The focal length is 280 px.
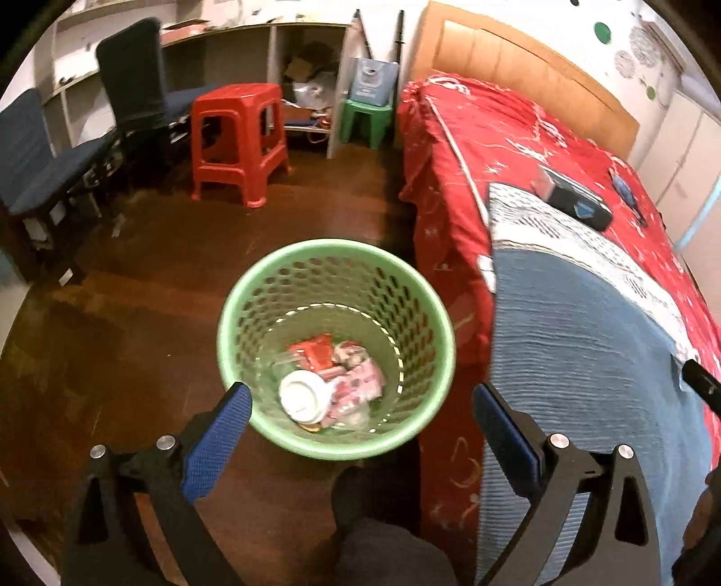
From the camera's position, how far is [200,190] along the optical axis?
38.42 inches

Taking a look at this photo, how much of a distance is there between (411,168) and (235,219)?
0.67 meters

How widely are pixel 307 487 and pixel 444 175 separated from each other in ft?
2.34

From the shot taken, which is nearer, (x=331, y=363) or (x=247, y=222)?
(x=331, y=363)

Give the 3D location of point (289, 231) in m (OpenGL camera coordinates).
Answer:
(-0.252, 0.272, -0.958)

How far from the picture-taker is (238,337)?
305mm

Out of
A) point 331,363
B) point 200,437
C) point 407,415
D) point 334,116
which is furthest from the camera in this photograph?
point 334,116

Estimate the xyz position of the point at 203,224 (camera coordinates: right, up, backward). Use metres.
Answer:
(-0.602, 0.317, -0.915)

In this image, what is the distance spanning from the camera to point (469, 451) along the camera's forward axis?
0.801 feet

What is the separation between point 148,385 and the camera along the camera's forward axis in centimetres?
56.7

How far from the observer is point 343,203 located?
3.620ft

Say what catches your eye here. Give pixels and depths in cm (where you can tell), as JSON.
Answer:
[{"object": "clear plastic cup", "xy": [356, 413]}, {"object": "red stool", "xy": [239, 135], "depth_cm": 78.2}, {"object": "green perforated basket", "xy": [433, 325], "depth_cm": 33.5}, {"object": "red cover", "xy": [496, 149], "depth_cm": 50.5}, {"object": "small green stool", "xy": [369, 109], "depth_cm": 125.9}]

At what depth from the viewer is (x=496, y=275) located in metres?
0.29

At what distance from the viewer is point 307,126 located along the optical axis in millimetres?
1181

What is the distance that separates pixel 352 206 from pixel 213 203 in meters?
0.59

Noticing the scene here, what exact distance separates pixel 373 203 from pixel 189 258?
77.2cm

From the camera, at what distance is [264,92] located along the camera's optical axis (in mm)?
739

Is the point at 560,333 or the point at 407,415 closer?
the point at 560,333
